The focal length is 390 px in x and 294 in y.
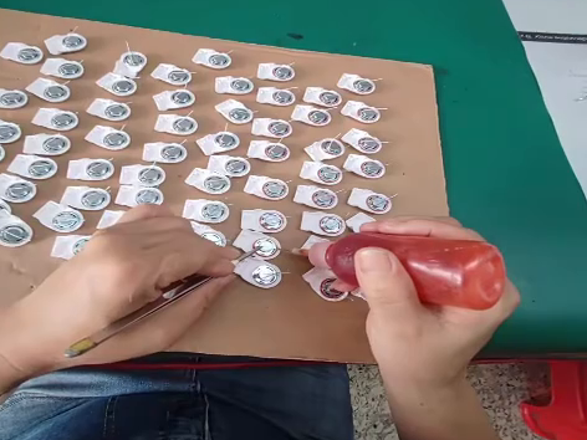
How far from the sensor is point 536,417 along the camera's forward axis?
118.5 centimetres

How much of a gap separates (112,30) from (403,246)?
305mm

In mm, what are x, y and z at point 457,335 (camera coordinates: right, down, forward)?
(70, 67, 195)

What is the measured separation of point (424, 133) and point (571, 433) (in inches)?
47.13

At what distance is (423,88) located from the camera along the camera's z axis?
34.2cm

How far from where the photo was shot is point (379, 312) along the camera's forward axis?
18.5cm

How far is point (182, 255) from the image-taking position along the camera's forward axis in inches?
6.69

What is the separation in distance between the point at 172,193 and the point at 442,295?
17.4 cm

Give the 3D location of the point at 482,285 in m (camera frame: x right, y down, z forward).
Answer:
(0.072, 0.033, 0.173)

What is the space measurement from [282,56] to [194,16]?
0.097 m

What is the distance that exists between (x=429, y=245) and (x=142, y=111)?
0.737 ft

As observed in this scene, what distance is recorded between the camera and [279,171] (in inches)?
11.02

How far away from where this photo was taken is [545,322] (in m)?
0.315

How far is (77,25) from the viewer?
26.7 cm

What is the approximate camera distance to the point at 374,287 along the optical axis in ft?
0.587

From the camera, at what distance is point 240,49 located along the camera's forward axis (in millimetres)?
305

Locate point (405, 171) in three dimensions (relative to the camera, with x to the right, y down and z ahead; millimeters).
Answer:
(82, -50, 311)

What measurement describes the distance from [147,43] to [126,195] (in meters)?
0.176
